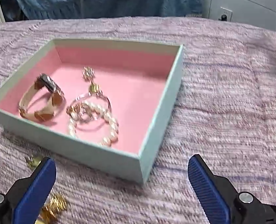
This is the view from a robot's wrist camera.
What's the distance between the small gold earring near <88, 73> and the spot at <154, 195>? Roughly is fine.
~18 centimetres
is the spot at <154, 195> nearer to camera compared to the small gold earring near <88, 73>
Yes
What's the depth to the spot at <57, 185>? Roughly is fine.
~17 centimetres
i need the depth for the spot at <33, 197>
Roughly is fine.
~8 centimetres
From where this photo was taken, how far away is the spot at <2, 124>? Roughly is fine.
~21 centimetres
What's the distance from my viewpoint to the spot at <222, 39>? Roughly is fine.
~30 centimetres
